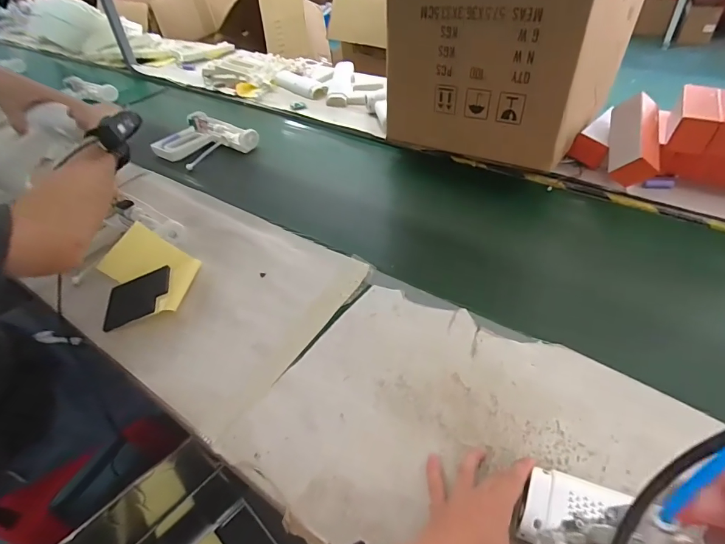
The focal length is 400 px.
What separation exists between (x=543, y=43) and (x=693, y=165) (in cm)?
38.6

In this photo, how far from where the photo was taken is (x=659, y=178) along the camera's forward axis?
0.786 m

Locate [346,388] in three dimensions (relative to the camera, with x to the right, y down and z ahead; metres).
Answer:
(-0.020, 0.148, 0.510)

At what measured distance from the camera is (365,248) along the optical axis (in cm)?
98.1

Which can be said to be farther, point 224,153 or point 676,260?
point 224,153

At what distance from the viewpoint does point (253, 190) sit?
107.5 cm

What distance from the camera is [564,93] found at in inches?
27.03

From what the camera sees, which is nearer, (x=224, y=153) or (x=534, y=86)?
(x=534, y=86)

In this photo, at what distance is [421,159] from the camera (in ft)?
3.193

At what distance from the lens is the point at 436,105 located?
2.701 feet

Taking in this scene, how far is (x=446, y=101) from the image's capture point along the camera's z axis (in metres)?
0.808

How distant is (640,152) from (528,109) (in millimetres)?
217

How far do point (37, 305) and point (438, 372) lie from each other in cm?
98.2

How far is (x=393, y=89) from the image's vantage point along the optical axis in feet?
2.837

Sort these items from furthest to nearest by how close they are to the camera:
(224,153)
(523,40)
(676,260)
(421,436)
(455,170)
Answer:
(224,153) → (455,170) → (676,260) → (523,40) → (421,436)

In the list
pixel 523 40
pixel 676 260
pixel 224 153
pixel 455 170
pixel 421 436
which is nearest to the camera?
pixel 421 436

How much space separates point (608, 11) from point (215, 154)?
0.896 m

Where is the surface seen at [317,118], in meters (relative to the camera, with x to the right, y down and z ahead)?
(-0.130, -0.438, 1.147)

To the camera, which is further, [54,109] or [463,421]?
[54,109]

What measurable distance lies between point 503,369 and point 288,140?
32.41 inches

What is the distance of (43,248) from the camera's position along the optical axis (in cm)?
54.9

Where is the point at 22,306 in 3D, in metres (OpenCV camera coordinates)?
(-0.764, 0.077, 0.901)
